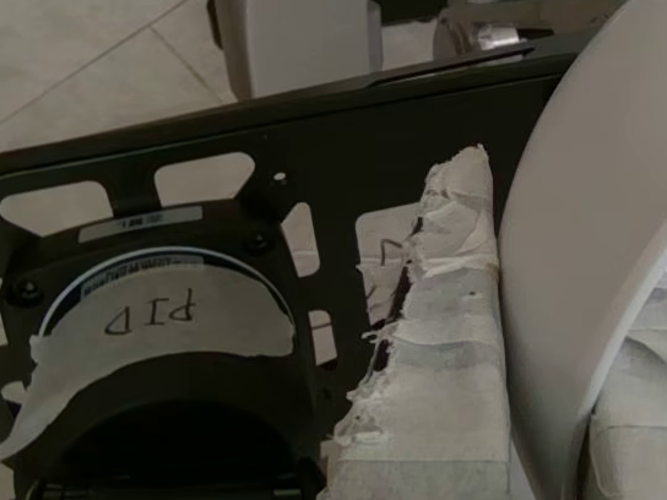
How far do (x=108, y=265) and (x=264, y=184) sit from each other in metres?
0.059

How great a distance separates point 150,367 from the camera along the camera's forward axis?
22.7 cm

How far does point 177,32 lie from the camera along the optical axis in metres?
1.199

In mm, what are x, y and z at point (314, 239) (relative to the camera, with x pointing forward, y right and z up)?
(303, -5, 4)

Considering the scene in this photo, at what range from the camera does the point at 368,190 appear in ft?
0.981

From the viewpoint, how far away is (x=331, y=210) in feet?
0.983

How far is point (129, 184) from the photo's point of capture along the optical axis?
0.287 m

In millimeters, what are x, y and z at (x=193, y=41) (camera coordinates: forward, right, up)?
(1213, -199, 308)

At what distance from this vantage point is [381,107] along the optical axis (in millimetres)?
288

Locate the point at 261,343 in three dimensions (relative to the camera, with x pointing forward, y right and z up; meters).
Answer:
(0.247, -0.020, -0.028)

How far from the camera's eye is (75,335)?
0.250 m

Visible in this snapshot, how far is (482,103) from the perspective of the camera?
0.291 meters

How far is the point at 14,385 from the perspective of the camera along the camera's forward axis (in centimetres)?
30.9
